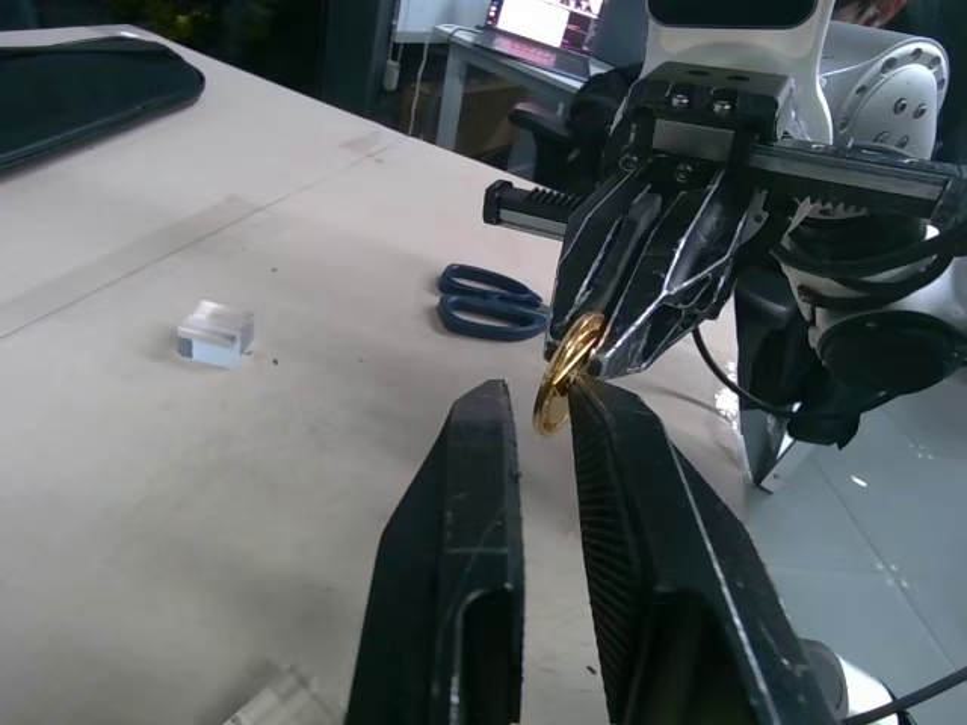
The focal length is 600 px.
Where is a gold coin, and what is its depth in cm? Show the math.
Pixel: (552, 414)
Edge pixels: (542, 433), (588, 315)
Size in the image = √((588 − 542)² + (433 − 315)²) = 127 px
True size ≈ 2.1 cm
Depth = focal length × true size ÷ size in the image = 600 × 2.1 ÷ 127 = 9.9 cm
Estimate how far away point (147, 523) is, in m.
0.23
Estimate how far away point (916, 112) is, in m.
0.21
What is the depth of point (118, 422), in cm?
26.2
